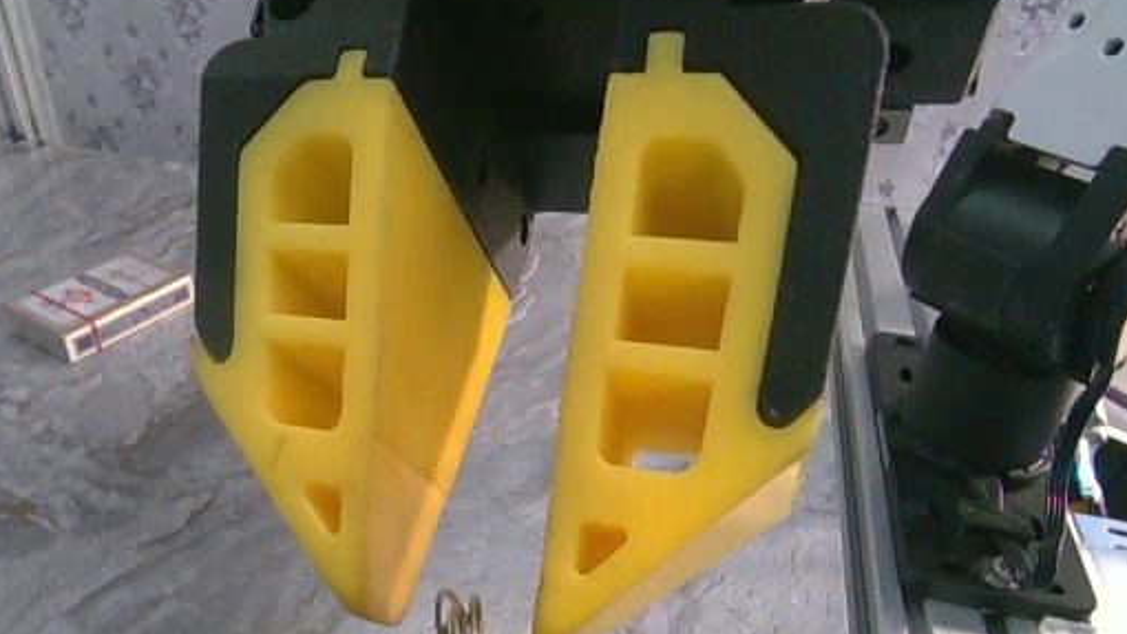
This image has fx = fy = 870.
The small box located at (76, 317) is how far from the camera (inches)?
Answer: approximately 18.6 inches
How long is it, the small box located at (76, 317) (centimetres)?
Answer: approximately 8.9 centimetres
